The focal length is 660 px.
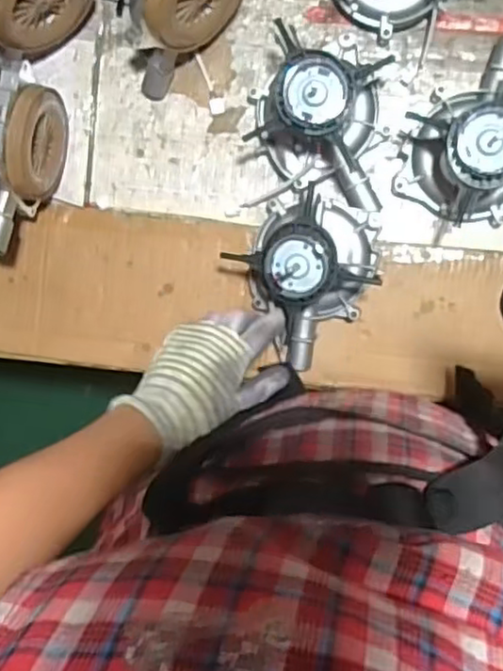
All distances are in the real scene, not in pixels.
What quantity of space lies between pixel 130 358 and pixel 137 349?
1.2cm

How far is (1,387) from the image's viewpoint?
1.562 metres

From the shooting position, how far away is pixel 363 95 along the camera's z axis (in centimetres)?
56.9

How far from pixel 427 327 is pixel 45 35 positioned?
0.438 m

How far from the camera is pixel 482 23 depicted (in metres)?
0.572

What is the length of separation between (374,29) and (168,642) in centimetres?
54.2

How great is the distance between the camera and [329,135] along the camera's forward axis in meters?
0.513

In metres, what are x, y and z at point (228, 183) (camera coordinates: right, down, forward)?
(-0.022, -0.146, 0.620)

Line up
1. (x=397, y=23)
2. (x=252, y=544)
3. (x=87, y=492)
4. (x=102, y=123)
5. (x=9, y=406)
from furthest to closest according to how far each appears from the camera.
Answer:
(x=9, y=406) → (x=102, y=123) → (x=397, y=23) → (x=87, y=492) → (x=252, y=544)

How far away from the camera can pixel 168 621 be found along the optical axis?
0.631ft

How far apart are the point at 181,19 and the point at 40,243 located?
0.252 m

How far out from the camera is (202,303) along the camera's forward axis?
635 millimetres

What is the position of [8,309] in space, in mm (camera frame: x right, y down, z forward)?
(-245, -27, 668)

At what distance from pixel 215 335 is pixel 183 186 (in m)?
0.162

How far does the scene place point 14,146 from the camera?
21.00 inches

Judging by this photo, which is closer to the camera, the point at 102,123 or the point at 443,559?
the point at 443,559

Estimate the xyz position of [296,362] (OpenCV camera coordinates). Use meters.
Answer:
(0.041, 0.025, 0.608)

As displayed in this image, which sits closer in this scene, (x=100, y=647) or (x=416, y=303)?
(x=100, y=647)

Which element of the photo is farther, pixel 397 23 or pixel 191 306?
pixel 191 306

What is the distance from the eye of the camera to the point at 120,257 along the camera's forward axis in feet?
2.099

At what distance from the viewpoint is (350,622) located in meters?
0.195

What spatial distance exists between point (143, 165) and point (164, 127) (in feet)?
0.135

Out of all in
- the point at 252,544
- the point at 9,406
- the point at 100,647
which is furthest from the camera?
the point at 9,406
